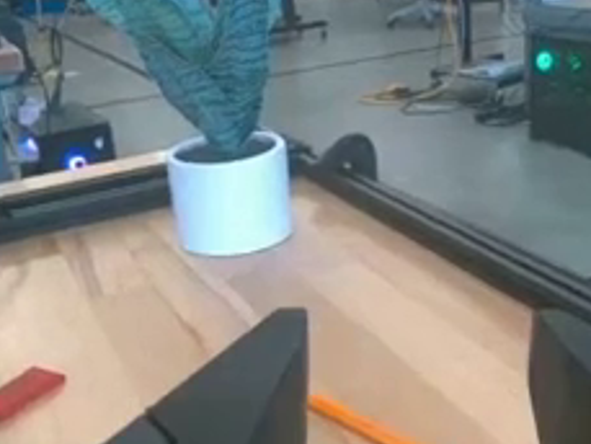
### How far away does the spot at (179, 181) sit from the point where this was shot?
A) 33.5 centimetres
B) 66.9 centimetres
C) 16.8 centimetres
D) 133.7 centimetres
B)

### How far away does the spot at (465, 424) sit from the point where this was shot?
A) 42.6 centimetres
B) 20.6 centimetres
A)

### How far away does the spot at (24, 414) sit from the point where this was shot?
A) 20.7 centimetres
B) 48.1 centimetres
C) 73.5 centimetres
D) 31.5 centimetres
B)

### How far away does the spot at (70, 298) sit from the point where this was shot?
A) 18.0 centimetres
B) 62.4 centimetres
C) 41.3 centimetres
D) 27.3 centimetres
B)

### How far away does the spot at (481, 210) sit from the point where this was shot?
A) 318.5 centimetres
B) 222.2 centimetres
A)

